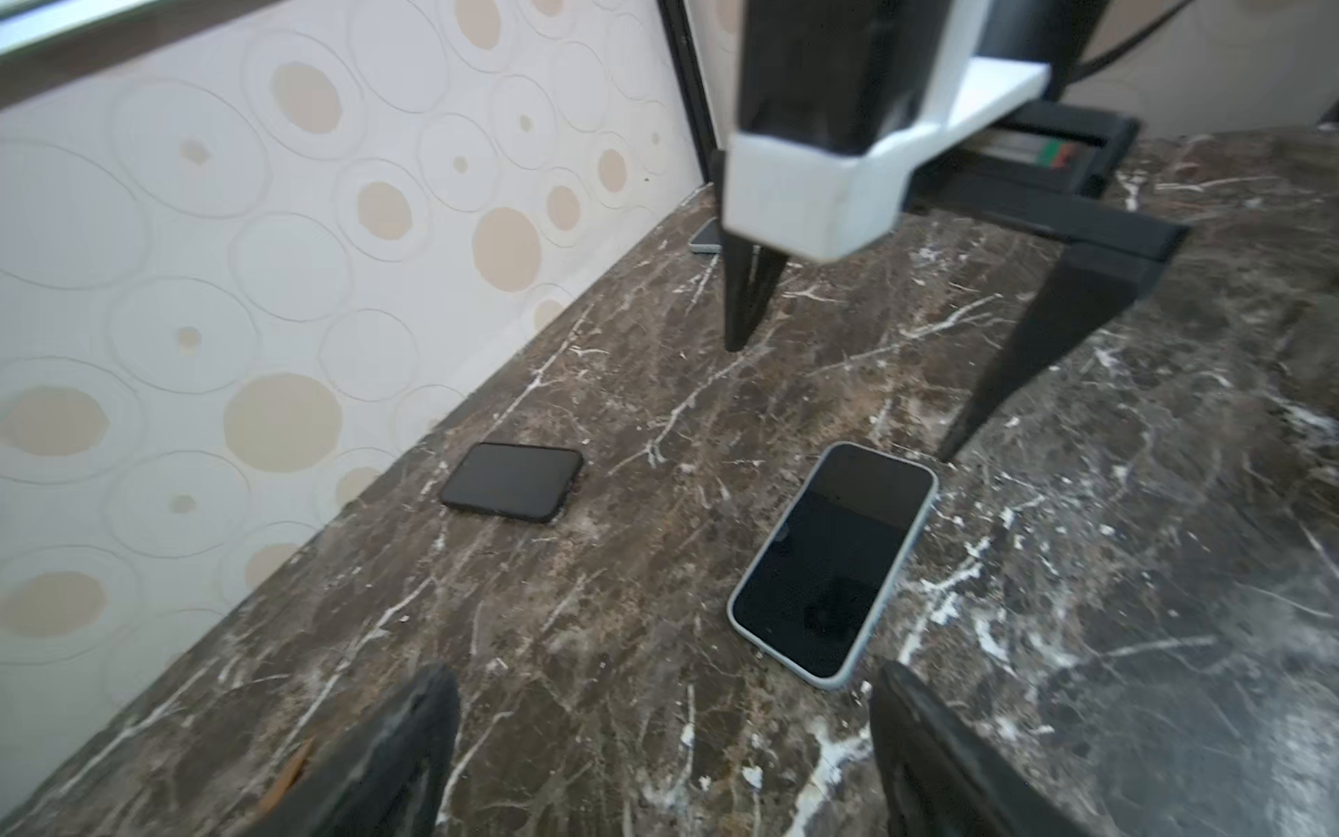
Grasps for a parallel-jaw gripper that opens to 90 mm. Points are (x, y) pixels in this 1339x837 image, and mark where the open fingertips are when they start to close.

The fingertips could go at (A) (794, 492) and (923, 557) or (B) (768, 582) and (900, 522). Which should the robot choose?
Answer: A

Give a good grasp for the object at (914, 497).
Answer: [[768, 530], [911, 578]]

